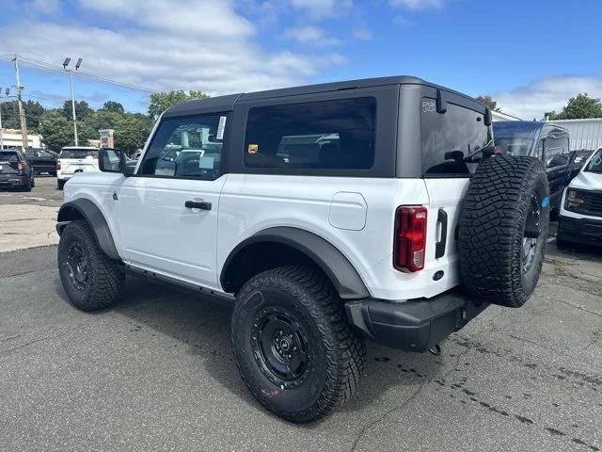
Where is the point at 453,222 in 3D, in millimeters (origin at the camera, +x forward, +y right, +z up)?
(2648, 898, 19)

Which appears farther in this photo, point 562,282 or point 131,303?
point 562,282

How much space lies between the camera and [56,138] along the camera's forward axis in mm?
53219

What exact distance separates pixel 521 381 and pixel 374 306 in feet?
5.36

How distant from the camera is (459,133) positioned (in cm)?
299

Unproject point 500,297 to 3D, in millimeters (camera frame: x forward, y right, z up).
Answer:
(2561, 1135, -403)

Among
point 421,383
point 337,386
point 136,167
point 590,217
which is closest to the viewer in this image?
point 337,386

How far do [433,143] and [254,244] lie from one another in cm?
125

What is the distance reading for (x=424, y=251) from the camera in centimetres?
240

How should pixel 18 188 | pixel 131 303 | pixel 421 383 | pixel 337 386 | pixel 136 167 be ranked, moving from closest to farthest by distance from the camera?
pixel 337 386 → pixel 421 383 → pixel 136 167 → pixel 131 303 → pixel 18 188

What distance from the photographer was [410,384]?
10.5 feet

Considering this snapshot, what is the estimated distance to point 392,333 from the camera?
2.34 metres

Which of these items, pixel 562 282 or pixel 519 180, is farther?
pixel 562 282

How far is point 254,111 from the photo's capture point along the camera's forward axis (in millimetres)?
3107

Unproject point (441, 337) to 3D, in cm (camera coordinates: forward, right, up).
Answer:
(251, 78, -62)

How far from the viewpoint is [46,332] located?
13.0 ft

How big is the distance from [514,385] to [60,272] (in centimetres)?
432

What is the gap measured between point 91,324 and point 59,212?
1.36 m

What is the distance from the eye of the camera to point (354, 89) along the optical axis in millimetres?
2598

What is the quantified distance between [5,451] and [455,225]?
9.14ft

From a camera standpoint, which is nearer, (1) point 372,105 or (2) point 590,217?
(1) point 372,105

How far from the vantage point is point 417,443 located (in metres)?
2.54

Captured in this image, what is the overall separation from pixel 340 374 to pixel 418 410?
0.76 metres
